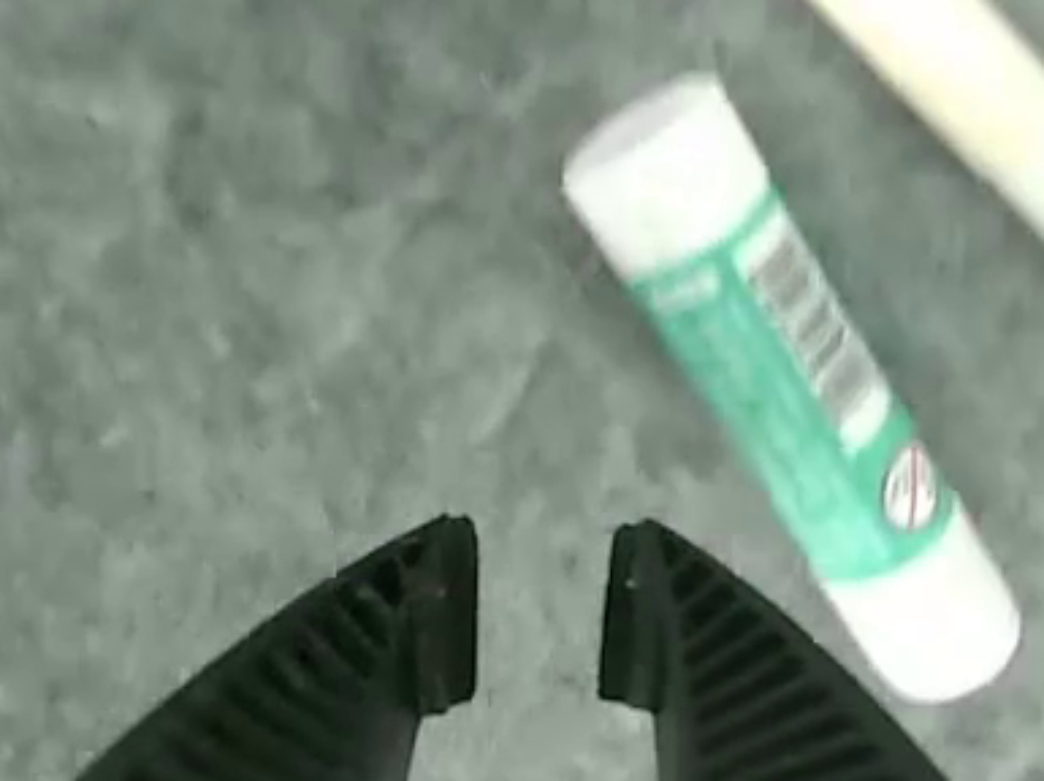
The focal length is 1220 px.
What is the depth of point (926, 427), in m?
0.159
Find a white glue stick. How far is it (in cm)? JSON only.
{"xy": [676, 199], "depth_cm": 13.1}
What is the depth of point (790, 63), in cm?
14.1
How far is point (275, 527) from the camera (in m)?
0.165
